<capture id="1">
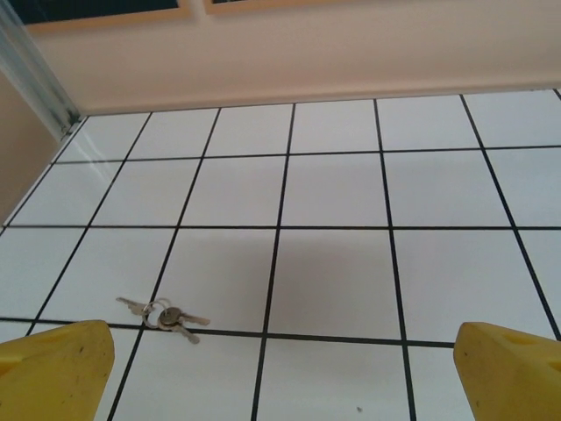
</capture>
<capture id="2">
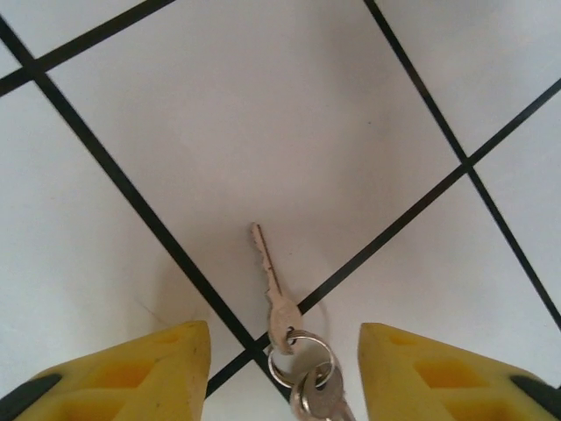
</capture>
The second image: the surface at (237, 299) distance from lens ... 10.5 cm.
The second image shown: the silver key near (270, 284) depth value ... 10.7 cm.
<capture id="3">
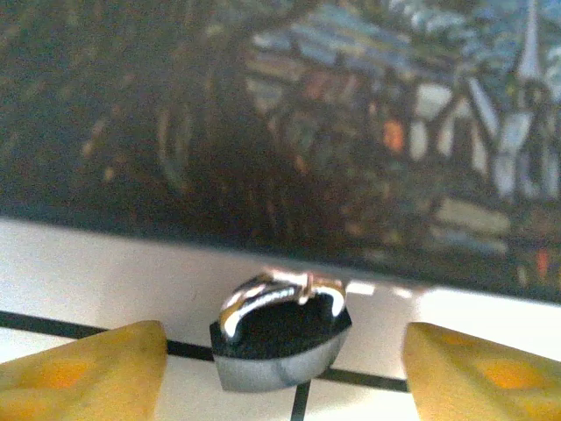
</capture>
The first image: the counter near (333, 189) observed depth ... 34.2 cm.
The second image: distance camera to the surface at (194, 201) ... 10.2 cm.
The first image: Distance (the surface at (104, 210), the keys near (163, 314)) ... 15.6 cm.
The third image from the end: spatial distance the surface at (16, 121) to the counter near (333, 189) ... 44.0 cm.
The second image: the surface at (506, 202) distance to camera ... 13.2 cm.
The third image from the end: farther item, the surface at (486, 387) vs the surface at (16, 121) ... The surface at (16, 121).
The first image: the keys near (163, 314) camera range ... 27.6 cm.
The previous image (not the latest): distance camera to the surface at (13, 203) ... 9.0 cm.
